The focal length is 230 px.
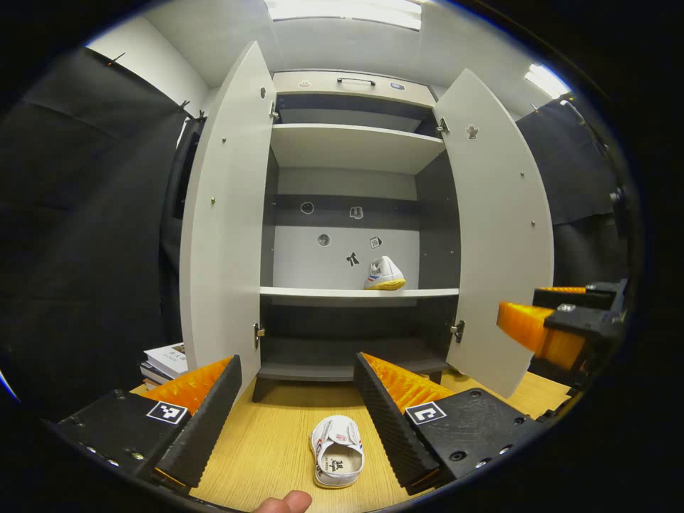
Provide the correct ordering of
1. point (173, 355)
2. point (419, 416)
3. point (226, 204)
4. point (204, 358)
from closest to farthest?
point (419, 416) → point (204, 358) → point (226, 204) → point (173, 355)

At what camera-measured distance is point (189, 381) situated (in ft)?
0.281

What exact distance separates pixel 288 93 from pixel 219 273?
651 millimetres

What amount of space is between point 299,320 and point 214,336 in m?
0.446

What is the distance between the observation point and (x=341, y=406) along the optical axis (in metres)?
0.437

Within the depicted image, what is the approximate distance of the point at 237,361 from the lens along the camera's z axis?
0.132 metres

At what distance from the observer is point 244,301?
35.8 centimetres

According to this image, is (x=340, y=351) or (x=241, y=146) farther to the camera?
(x=340, y=351)

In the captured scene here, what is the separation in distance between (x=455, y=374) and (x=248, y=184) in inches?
30.65

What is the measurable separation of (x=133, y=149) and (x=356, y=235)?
0.953 metres

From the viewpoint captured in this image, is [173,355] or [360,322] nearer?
[173,355]

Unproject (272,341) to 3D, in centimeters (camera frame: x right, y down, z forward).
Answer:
(-19.0, 27.7, 58.4)

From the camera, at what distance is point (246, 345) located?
13.88 inches

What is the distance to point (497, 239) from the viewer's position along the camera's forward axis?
1.276 ft

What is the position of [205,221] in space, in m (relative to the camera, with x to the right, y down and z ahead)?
(-0.160, -0.049, 0.232)

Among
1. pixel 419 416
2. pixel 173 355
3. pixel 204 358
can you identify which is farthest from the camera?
pixel 173 355

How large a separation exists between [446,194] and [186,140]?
3.872 ft

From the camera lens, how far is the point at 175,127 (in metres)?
0.716

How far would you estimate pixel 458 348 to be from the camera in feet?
1.499

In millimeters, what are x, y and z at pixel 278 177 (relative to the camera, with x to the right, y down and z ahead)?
(-199, -296, 686)

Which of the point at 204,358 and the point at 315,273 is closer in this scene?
the point at 204,358

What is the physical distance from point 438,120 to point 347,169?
0.366 meters

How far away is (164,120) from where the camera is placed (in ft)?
2.052
